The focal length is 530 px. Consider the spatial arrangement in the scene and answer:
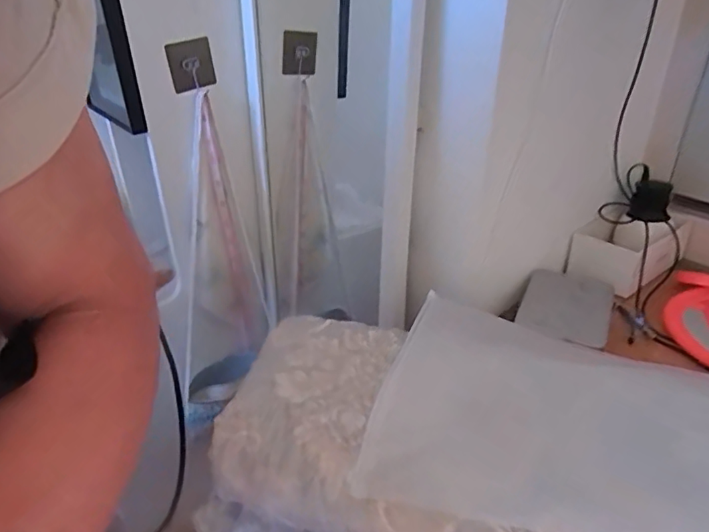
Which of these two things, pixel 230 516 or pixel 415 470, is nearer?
pixel 415 470

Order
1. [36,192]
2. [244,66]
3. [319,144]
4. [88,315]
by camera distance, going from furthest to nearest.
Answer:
1. [319,144]
2. [244,66]
3. [88,315]
4. [36,192]

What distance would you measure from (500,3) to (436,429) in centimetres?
40.6

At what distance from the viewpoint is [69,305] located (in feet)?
0.839

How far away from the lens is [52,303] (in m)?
0.253

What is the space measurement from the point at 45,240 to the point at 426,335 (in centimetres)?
36.5

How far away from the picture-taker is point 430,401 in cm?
43.9

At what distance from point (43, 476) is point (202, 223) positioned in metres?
0.621

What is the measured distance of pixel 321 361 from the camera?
47.9cm

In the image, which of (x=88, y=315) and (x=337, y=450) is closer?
(x=88, y=315)

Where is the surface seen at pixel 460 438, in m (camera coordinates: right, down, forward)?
(0.079, 0.130, 0.399)

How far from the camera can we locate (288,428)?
0.414m

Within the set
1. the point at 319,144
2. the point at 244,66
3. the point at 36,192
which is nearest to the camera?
the point at 36,192

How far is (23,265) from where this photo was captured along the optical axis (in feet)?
0.778

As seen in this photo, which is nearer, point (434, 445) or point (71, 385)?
point (71, 385)

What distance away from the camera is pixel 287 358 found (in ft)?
1.565

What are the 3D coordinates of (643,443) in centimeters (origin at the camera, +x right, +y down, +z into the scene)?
(21.0, 12.9, 38.5)

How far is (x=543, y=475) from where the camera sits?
0.364m

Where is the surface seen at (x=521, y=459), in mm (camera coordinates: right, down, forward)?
(119, 138, 378)

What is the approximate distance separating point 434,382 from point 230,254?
1.656ft

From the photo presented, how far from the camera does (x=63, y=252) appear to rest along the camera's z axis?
0.812 ft

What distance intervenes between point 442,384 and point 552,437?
97mm

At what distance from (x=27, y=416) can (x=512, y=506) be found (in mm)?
284
